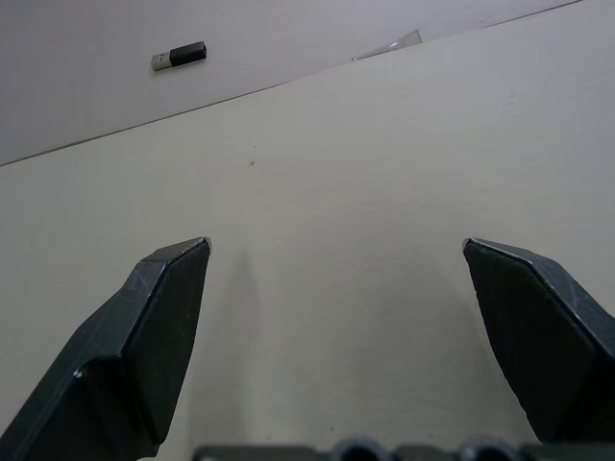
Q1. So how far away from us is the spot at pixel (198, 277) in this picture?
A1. 9.3 cm.

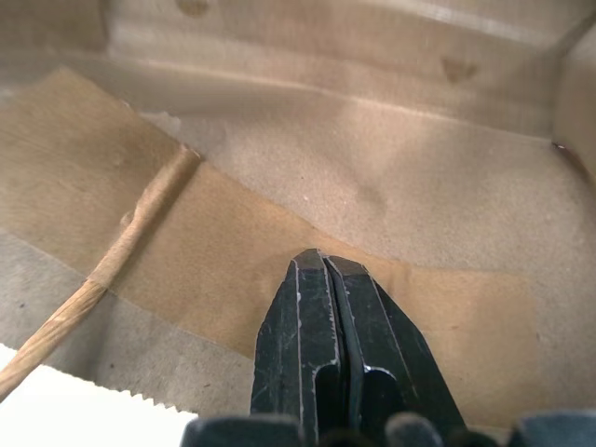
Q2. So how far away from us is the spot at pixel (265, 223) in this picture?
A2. 11.3 cm.

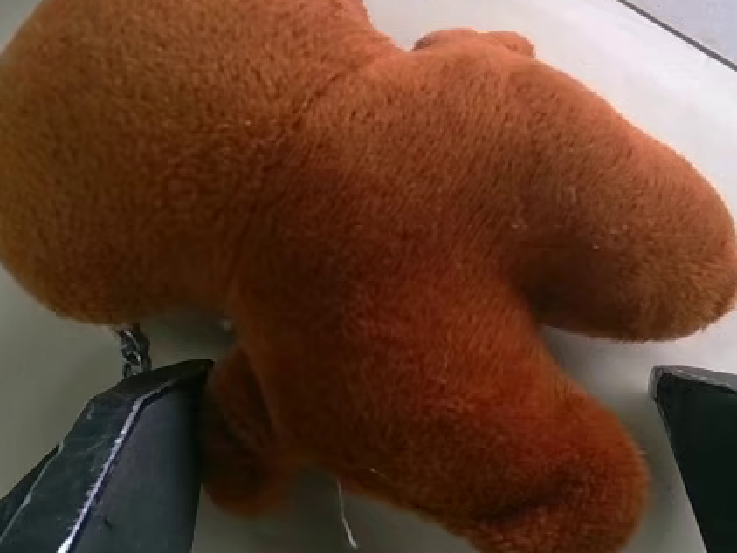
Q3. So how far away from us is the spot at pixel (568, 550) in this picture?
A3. 8.1 cm.

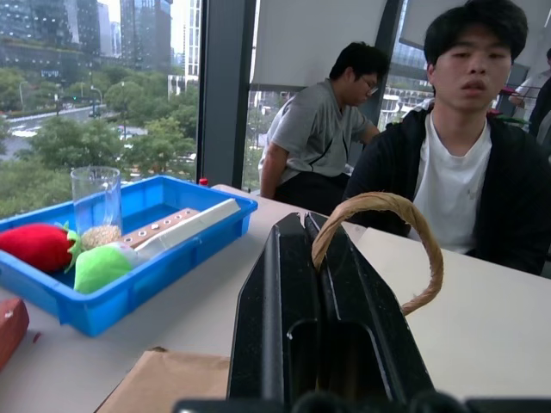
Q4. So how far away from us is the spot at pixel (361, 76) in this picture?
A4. 111.0 cm.

